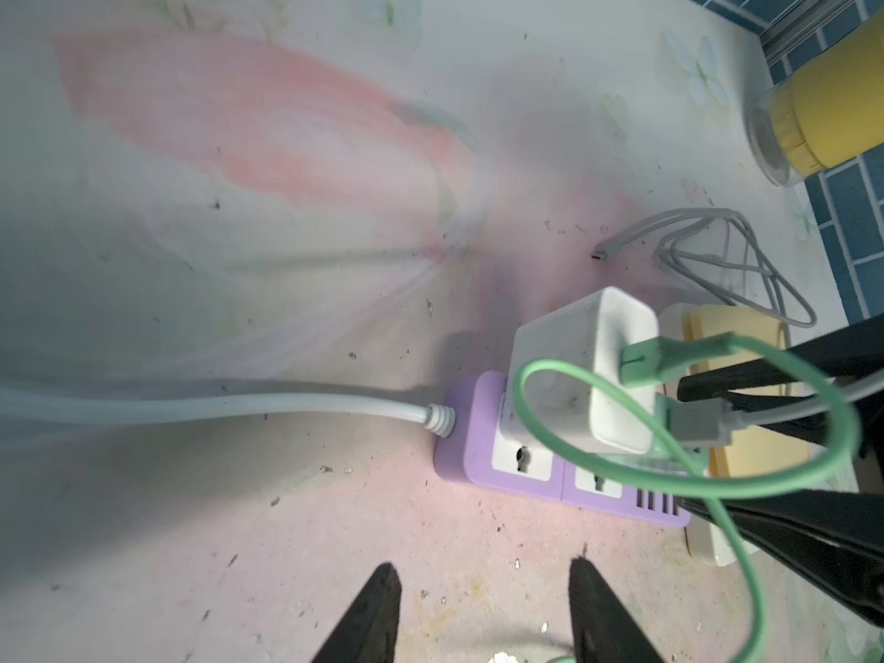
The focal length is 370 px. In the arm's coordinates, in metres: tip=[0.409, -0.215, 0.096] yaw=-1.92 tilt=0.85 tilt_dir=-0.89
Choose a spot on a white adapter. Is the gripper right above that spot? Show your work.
White adapter: at (581, 335)
Where the gripper would land: (387, 516)
Offset right in the picture ~ 0.044 m
Offset up in the picture ~ 0.065 m
Picture right, in the arm's axes = (cos(yaw), sin(yaw)) = (cos(-1.92), sin(-1.92)) = (-0.342, -0.940)
Picture up, in the arm's axes = (-sin(yaw), cos(yaw)) = (0.940, -0.342)
Move = offset right * picture right + offset up * picture up = 0.044 * (-0.342, -0.940) + 0.065 * (0.940, -0.342) = (0.046, -0.064) m
Target = tip + move = (0.409, -0.215) + (0.046, -0.064) = (0.455, -0.279) m
Distance to move = sqrt(0.046**2 + (-0.064)**2) = 0.079 m
Lined up (within 0.02 m)? 0.079 >= 0.02, so no
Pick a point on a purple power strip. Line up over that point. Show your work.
Purple power strip: at (474, 396)
Where the gripper would land: (387, 516)
Offset right in the picture ~ 0.029 m
Offset up in the picture ~ 0.049 m
Picture right, in the arm's axes = (cos(yaw), sin(yaw)) = (cos(-1.92), sin(-1.92)) = (-0.342, -0.940)
Picture up, in the arm's axes = (-sin(yaw), cos(yaw)) = (0.940, -0.342)
Move = offset right * picture right + offset up * picture up = 0.029 * (-0.342, -0.940) + 0.049 * (0.940, -0.342) = (0.036, -0.044) m
Target = tip + move = (0.409, -0.215) + (0.036, -0.044) = (0.445, -0.259) m
Distance to move = sqrt(0.036**2 + (-0.044)**2) = 0.057 m
Lined up to begin with (within 0.02 m)? 0.057 >= 0.02, so no
